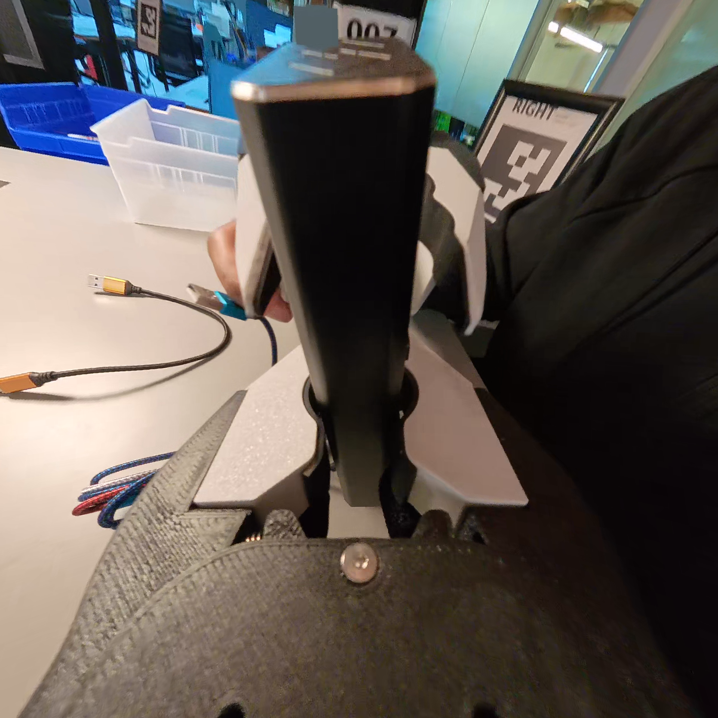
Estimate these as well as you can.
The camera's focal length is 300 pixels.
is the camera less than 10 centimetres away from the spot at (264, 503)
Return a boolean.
True
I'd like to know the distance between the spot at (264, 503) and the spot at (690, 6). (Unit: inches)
99.4
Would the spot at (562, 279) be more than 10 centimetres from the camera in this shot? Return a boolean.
True
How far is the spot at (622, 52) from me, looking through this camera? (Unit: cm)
154.5
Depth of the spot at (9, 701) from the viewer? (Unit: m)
0.123
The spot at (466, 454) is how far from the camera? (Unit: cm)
7.3
